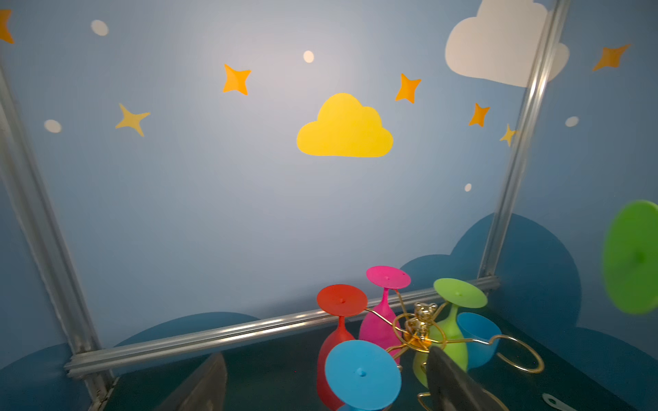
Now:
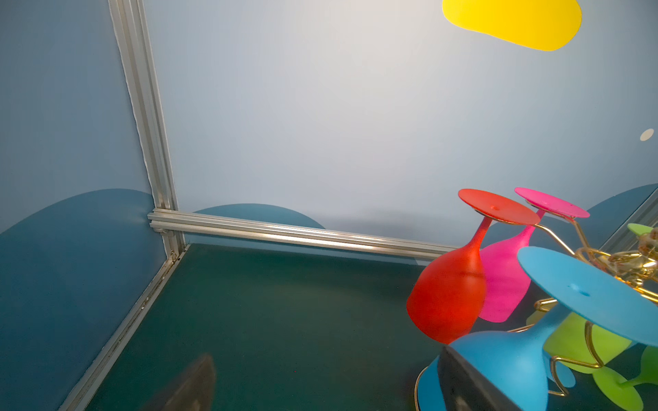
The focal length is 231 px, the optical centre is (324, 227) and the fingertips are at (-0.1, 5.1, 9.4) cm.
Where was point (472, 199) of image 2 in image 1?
[324, 299]
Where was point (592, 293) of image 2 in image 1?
[368, 373]
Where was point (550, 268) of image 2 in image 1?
[346, 360]
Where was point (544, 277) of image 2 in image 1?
[336, 372]
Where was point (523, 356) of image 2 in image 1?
out of view
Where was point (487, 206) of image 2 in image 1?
[336, 301]
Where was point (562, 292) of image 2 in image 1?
[340, 383]
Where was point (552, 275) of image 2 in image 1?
[343, 367]
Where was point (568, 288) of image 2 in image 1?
[352, 375]
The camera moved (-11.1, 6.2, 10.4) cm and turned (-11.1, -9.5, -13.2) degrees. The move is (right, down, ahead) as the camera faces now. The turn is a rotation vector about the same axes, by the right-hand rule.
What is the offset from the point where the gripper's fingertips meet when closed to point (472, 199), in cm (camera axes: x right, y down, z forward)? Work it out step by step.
Match in image 1: (324, 299)
Lens distortion: small
With the camera's turn undone = (324, 299) rotated by (11.1, 9.5, 13.2) degrees = (351, 255)
Parallax in x = 351 − 472 = -121 px
Pixels from centre = 351 − 324 = 27 px
Depth = (focal length × move right − pixels from centre × move ahead) / parallax = (231 × (-11.1) − 27 × 10.4) / (-121) = (-2564.1 − 280.8) / (-121) = -2844.9 / (-121) = 23.5 cm
Right of the camera ≈ 15.1 cm
Down from the camera ≈ -2.6 cm
Offset = (right, down, depth) − fingertips = (15.1, -2.6, 23.5) − (-0.1, 5.1, 9.4) = (15.2, -7.7, 14.1) cm
Is that point where the fingertips would close? no
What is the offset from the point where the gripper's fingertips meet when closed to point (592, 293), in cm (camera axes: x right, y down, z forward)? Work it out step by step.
Match in image 1: (368, 373)
Lens distortion: small
With the camera's turn undone = (368, 373) rotated by (11.1, 9.5, 13.2) degrees = (375, 330)
Parallax in x = 375 − 592 = -217 px
Pixels from centre = 375 − 324 = 51 px
Depth = (focal length × move right − pixels from centre × move ahead) / parallax = (231 × (-11.1) − 51 × 10.4) / (-217) = (-2564.1 − 530.4) / (-217) = -3094.5 / (-217) = 14.3 cm
Right of the camera ≈ 16.6 cm
Down from the camera ≈ 3.7 cm
Offset = (right, down, depth) − fingertips = (16.6, 3.7, 14.3) − (-0.1, 5.1, 9.4) = (16.7, -1.4, 4.9) cm
Is that point where the fingertips would close? no
